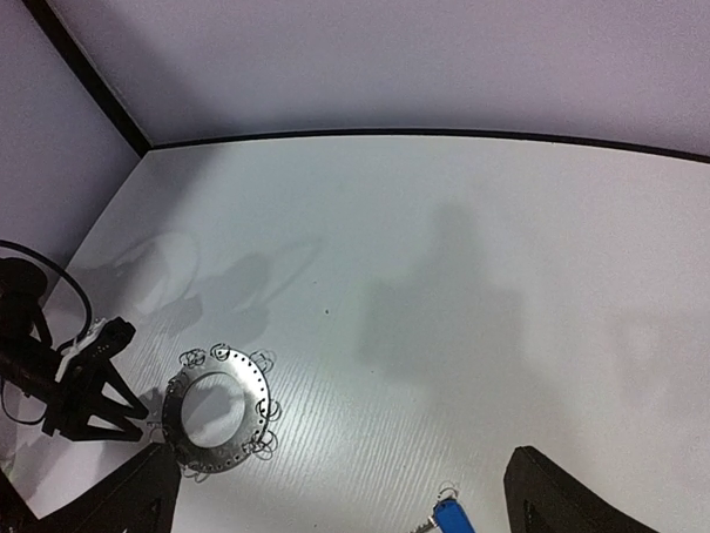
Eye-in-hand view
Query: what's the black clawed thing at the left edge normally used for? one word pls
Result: Gripping
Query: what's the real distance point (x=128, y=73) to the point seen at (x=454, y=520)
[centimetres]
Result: 89.2 cm.
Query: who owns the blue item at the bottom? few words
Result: Can't tell from the photo
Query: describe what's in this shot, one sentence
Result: A metal ring with holes and thin wire loops around it lies on a white surface, with a black robotic claw at the left, a partly visible blue item with a metal part at the bottom, and pale panels behind.
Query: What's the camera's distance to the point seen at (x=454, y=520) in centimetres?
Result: 26.9 cm.
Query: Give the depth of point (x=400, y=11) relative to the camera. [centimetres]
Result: 42.4 cm.
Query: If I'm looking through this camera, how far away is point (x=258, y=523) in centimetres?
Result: 31.0 cm.
